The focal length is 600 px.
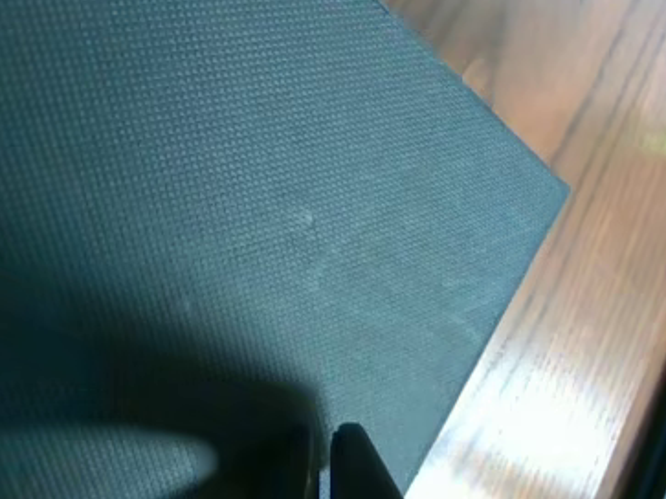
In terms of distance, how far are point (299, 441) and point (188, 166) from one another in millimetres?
41

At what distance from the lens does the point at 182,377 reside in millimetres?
86

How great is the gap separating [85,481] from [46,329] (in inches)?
0.89

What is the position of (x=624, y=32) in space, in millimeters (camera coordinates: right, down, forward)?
(132, -99, 270)

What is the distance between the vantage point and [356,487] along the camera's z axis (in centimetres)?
7.1

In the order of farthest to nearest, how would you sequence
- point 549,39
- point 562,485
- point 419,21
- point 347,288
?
point 562,485 → point 549,39 → point 419,21 → point 347,288

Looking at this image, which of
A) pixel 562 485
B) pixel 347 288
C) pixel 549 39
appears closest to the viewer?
pixel 347 288

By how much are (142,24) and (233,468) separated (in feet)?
0.21

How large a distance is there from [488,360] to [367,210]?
177mm

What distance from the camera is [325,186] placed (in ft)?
0.29

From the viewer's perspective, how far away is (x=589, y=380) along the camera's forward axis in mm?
291

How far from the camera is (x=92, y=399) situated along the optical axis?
0.266 ft

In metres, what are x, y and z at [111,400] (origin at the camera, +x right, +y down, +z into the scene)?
(-0.031, 0.021, 0.082)

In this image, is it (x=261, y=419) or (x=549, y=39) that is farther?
(x=549, y=39)

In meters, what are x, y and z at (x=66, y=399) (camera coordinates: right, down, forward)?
(-0.036, 0.020, 0.080)

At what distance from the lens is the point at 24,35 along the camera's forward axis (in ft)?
0.22

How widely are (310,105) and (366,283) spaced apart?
0.03 metres

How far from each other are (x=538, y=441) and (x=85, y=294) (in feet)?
0.81

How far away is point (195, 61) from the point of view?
76mm

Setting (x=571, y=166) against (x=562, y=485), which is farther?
(x=562, y=485)

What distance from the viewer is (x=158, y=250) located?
0.263ft

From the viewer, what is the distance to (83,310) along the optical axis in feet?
0.26

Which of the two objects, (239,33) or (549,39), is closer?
(239,33)
